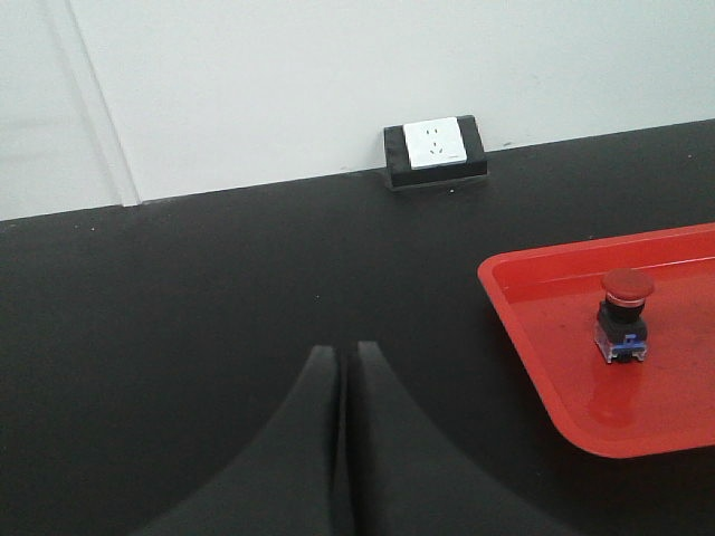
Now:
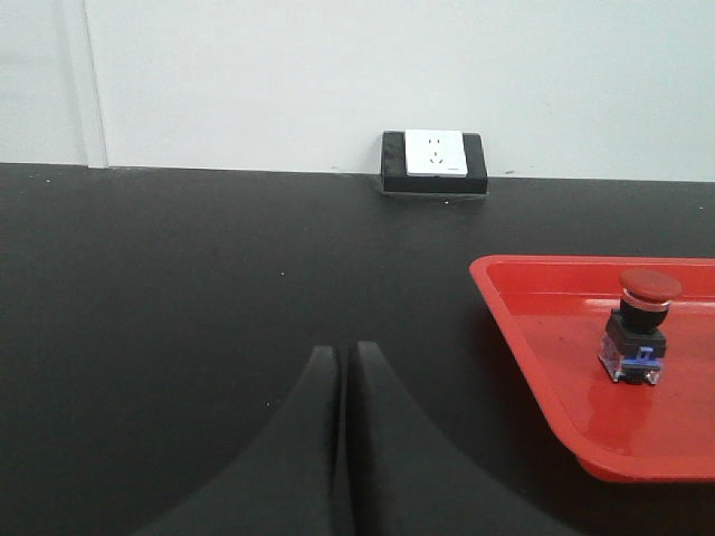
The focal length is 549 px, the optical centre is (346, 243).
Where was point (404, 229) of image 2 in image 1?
[417, 228]
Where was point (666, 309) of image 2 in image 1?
[642, 304]
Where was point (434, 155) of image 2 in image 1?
[433, 146]
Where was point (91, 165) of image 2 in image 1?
[125, 204]
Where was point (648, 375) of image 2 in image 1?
[636, 354]
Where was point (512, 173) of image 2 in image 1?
[509, 145]
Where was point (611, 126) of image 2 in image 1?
[598, 85]
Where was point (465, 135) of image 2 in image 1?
[460, 120]
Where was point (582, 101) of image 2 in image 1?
[567, 67]
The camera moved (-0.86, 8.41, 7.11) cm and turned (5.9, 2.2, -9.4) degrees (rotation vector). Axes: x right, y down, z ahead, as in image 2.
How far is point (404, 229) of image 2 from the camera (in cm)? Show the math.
In image 1: (417, 228)
Lens distortion: small
Without the rotation = (417, 228) rotated by (-5.9, -2.2, 9.4) degrees = (393, 294)
Shift in y = 294 - 229 = 65 px
Pixels from centre = 294 - 243 = 51 px
Depth = (focal length * move down - pixels from centre * move ahead) / shift = (549 * 8.41 - 51 * 7.11) / 65 = (4617.09 - 362.61) / 65 = 4254.48 / 65 = 65.5 cm
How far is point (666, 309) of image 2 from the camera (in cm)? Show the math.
In image 1: (642, 304)
Lens distortion: small
Without the rotation = (642, 304) rotated by (-5.9, -2.2, 9.4) degrees = (603, 406)
Shift in y = 406 - 309 = 97 px
Pixels from centre = 406 - 243 = 163 px
Depth = (focal length * move down - pixels from centre * move ahead) / shift = (549 * 8.41 - 163 * 7.11) / 97 = (4617.09 - 1158.93) / 97 = 3458.16 / 97 = 35.7 cm
